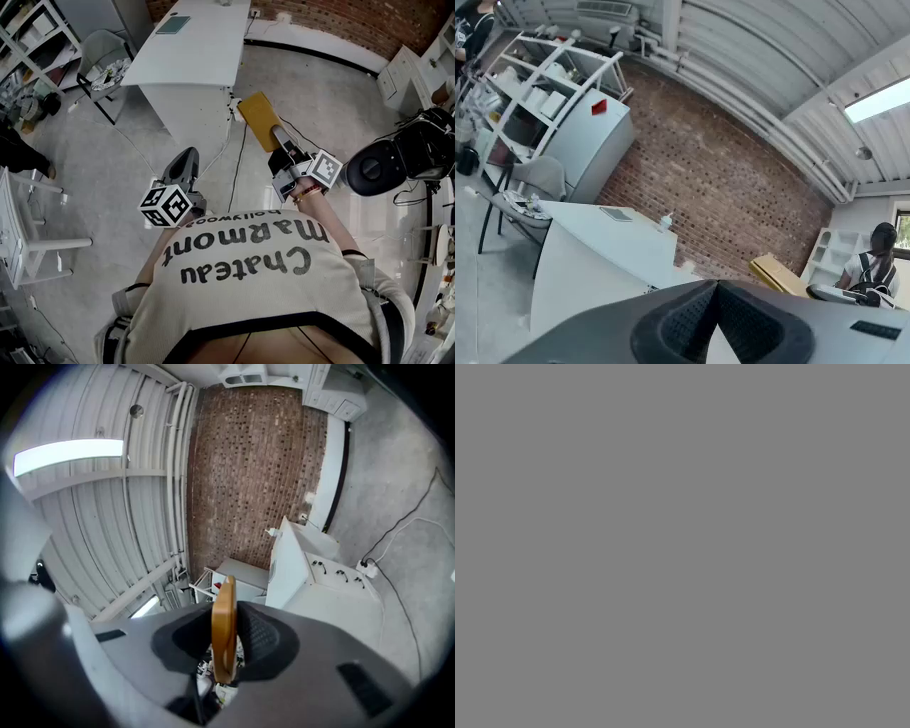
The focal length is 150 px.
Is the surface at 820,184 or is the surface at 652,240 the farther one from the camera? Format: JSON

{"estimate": "surface at 820,184"}

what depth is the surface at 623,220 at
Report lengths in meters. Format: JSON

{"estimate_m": 1.02}

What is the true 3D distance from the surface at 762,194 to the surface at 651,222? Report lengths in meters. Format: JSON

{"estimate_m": 1.60}

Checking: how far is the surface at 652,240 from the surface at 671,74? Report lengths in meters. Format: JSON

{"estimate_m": 2.38}

